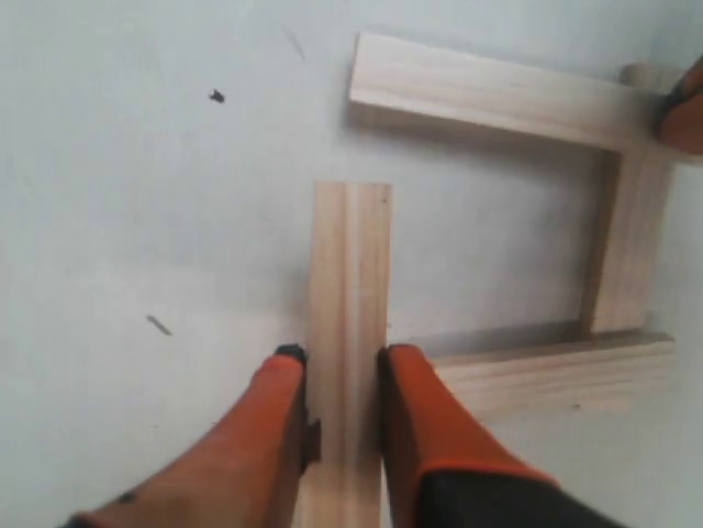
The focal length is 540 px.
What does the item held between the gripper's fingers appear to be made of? Light-coloured wood
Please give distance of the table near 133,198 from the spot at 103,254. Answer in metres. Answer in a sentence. The table near 133,198 and the spot at 103,254 sit about 0.02 m from each other.
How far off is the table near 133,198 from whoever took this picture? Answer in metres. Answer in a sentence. Looking through the camera, the table near 133,198 is about 0.15 m away.
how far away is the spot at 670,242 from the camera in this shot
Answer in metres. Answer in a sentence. The distance from the camera to the spot at 670,242 is 0.18 m.
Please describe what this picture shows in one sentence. A gripper with orange and black fingers holds a pale wooden stick above a whitish surface, while other wooden pieces form a three-sided frame at the right.
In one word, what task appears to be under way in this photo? Assembly
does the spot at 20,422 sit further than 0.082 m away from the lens yes
